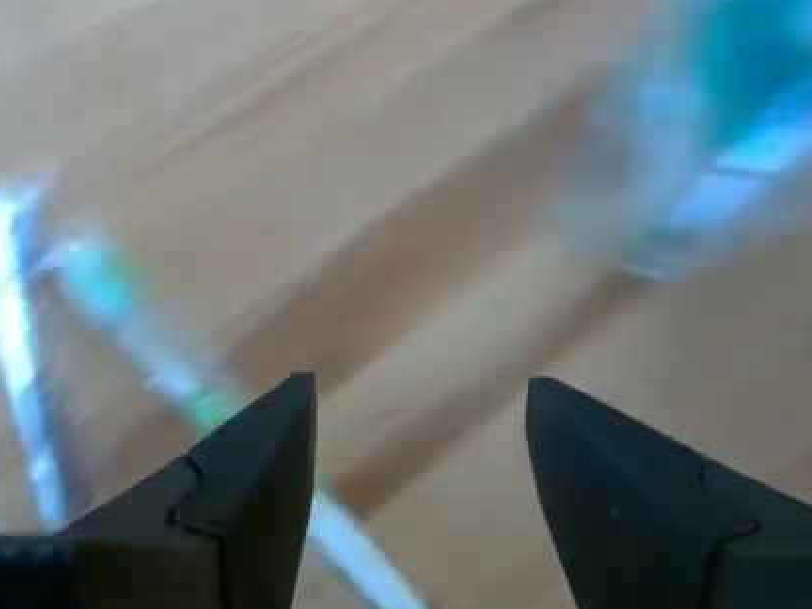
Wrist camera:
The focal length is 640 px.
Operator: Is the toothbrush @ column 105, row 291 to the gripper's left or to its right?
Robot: left
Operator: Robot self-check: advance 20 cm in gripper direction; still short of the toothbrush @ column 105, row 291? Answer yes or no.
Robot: No
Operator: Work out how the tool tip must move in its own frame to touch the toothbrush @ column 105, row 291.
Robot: Left 10.4 cm, down 2.4 cm, forward 12.6 cm
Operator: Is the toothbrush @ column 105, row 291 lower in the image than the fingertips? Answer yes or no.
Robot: No
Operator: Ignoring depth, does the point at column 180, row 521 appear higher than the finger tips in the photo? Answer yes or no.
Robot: No
